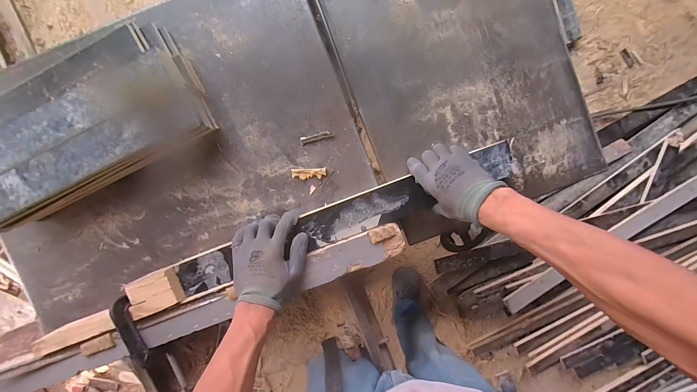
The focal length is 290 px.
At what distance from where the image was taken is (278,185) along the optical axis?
0.55 metres

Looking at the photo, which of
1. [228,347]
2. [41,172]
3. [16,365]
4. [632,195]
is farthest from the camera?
[632,195]

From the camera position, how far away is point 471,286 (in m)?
1.30

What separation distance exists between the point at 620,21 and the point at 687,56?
36.7 centimetres

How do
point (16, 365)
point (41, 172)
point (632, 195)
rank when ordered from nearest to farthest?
point (41, 172)
point (16, 365)
point (632, 195)

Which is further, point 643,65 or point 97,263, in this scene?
point 643,65

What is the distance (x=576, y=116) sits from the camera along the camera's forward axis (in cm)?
54.2

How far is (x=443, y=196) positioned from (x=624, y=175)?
129.0cm

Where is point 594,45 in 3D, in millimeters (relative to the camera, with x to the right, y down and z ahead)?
(1050, -640, 1252)

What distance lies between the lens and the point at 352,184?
54.8 cm

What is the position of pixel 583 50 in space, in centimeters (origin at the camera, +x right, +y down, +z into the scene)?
(100.3, -62.1, 125.3)

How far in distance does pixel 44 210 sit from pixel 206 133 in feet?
1.01

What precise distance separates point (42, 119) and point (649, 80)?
6.550 ft

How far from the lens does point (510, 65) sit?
53.7 cm

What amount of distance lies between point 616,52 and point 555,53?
1.12 m

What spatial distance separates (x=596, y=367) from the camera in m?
1.29

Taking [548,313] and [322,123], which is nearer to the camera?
[322,123]

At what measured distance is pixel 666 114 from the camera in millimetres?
1217

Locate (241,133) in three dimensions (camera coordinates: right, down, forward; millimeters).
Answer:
(-197, -115, 542)

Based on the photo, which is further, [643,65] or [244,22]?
[643,65]

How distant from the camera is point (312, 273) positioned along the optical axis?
1.647ft

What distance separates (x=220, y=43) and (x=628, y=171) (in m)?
1.58

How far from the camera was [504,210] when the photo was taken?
0.38 m
